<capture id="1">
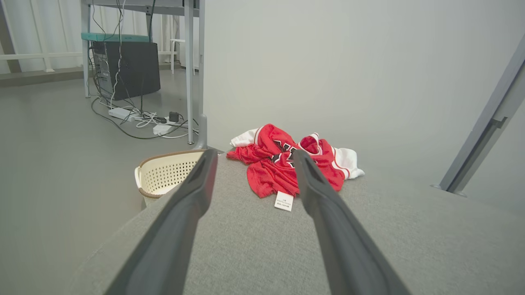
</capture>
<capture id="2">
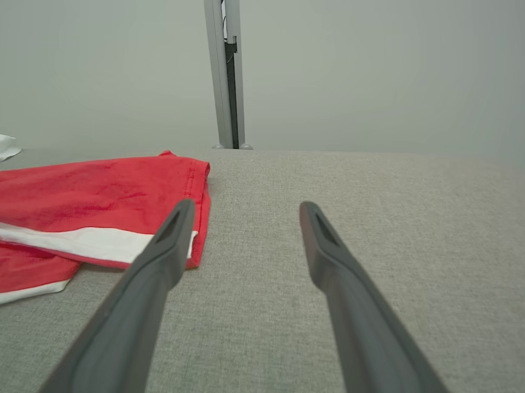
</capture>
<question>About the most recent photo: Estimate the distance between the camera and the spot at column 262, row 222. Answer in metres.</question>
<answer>roughly 0.253 m</answer>
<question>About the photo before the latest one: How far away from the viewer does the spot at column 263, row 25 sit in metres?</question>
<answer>roughly 0.742 m</answer>
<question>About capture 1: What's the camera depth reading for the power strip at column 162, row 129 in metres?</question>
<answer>roughly 1.492 m</answer>
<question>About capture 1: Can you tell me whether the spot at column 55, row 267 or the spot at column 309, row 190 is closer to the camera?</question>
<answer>the spot at column 309, row 190</answer>
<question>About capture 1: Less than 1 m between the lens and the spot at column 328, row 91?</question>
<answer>yes</answer>
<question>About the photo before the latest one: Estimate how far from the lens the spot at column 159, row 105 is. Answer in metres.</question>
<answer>roughly 1.842 m</answer>
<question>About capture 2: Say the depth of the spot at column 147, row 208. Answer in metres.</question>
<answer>roughly 0.244 m</answer>
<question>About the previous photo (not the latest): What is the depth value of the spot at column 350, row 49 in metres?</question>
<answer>roughly 0.644 m</answer>
